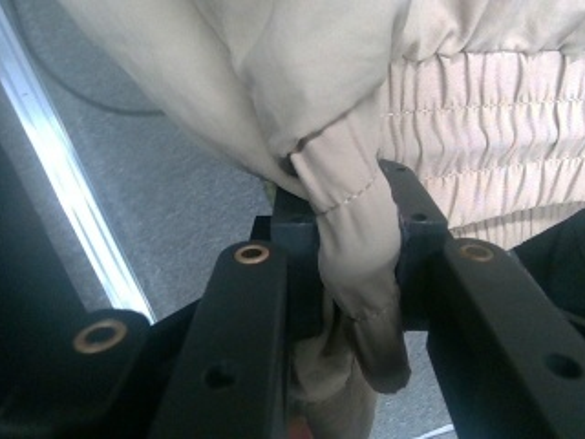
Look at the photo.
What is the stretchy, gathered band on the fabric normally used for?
Keeping a garment snug
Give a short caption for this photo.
Robot gripper pinching beige fabric
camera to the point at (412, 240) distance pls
3.3 inches
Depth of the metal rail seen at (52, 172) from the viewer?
36.7 inches
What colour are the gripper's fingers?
Black
